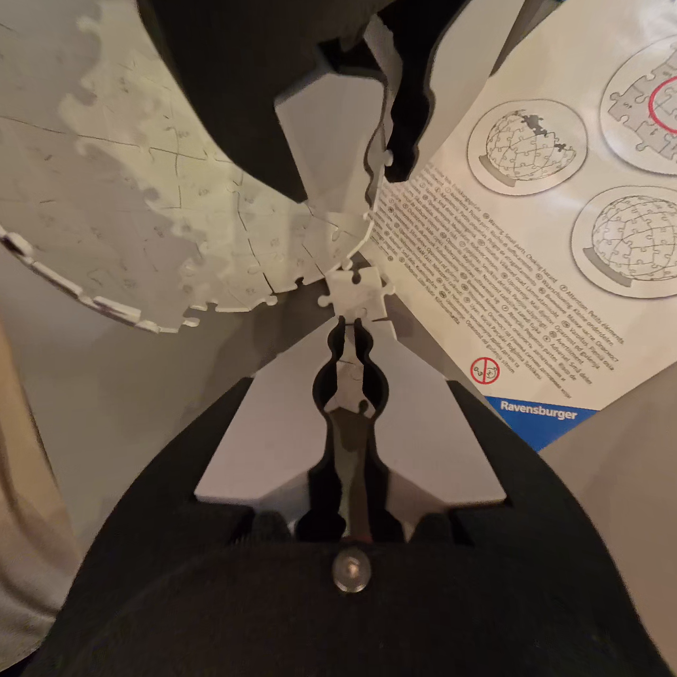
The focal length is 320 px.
The spot at pixel (x=520, y=599) lies at roughly 4.4 centimetres from the camera.
The shell at (x=135, y=218) sits 12.9 centimetres from the camera.
The spot at pixel (x=40, y=54) and the shell at (x=135, y=218) are 4.7 centimetres apart.
The range from the camera to the spot at pixel (x=297, y=262) is 16.8 centimetres.
